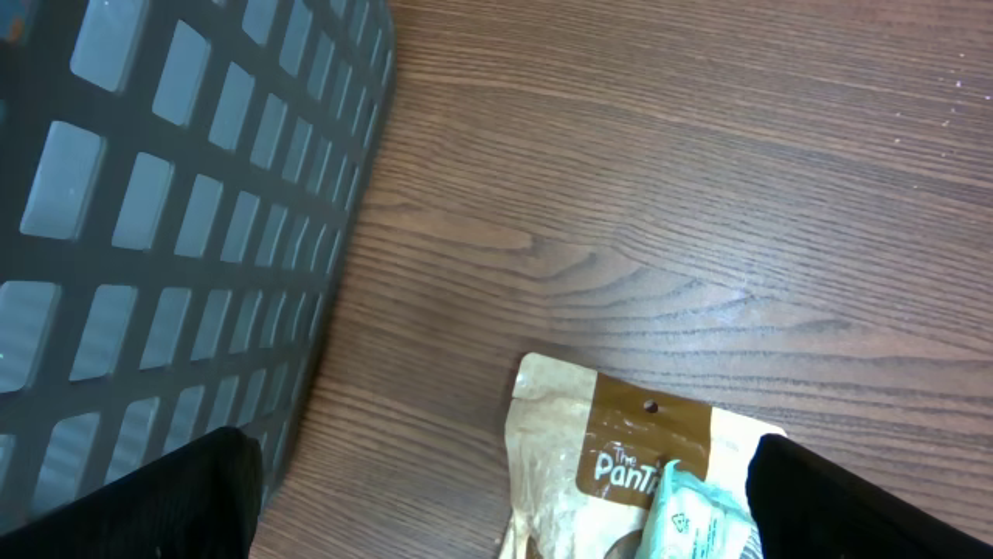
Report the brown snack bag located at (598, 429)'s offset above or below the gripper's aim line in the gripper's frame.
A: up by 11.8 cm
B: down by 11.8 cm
B: down by 11.8 cm
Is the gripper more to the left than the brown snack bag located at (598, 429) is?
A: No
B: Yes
B: Yes
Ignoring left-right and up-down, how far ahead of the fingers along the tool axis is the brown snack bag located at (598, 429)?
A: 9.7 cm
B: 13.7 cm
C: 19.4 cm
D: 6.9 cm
B: 13.7 cm
